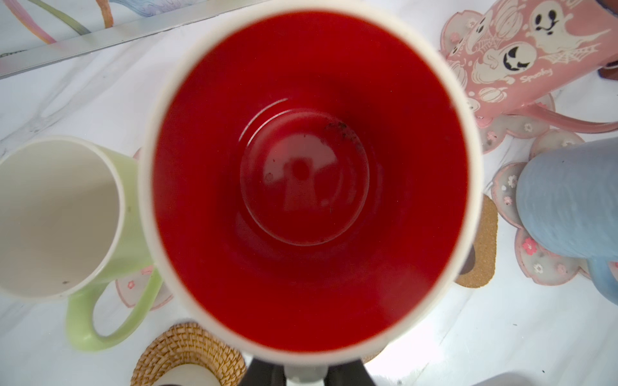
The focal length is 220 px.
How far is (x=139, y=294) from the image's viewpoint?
208 millimetres

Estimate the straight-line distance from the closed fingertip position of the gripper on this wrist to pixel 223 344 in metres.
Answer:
0.160

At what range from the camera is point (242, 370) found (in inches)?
7.93

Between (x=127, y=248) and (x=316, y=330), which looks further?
(x=127, y=248)

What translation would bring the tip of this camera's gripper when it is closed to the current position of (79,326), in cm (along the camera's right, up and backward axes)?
(-12.4, -2.1, -2.5)

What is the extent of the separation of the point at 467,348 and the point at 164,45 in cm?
43.1

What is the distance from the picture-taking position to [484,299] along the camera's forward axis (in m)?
0.216

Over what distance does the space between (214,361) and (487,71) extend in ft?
1.127

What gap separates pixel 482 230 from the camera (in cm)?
21.8

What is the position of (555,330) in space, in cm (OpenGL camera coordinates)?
(24.6, -13.2, -21.4)

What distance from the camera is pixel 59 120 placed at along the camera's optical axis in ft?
0.753

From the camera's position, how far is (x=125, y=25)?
26.2 centimetres

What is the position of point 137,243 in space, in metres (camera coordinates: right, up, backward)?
(-0.098, -0.031, -0.127)

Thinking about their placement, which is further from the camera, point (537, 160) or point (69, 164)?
point (537, 160)

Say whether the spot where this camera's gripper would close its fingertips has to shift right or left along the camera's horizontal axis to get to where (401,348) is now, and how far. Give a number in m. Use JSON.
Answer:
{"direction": "right", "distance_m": 0.093}

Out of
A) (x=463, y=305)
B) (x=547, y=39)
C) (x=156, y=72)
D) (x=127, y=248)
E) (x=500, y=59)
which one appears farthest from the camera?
(x=156, y=72)

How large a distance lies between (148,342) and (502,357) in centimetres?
34.1

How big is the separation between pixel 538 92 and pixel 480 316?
0.197 m

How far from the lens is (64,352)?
205 mm

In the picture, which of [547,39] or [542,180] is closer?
[547,39]

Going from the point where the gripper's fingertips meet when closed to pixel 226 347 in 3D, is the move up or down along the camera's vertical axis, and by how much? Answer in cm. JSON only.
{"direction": "down", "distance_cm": 8.9}

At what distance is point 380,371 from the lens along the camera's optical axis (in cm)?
20.7

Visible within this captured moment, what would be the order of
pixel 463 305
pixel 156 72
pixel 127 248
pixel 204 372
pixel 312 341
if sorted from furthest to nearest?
pixel 156 72
pixel 463 305
pixel 204 372
pixel 127 248
pixel 312 341

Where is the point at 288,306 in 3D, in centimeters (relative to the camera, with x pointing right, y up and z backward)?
(-0.6, -3.8, -7.4)

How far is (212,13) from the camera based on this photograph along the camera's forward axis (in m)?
0.253

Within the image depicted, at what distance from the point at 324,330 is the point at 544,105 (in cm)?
33.3

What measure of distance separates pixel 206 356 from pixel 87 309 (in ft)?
0.393
